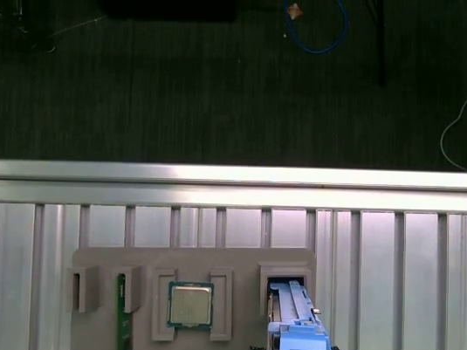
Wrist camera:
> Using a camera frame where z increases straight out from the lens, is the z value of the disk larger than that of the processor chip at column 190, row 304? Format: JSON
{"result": "no"}
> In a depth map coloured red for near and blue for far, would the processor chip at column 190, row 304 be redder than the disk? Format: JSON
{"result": "no"}
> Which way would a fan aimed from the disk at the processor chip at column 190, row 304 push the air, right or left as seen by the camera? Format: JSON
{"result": "left"}
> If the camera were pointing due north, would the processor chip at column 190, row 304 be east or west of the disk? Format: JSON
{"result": "west"}
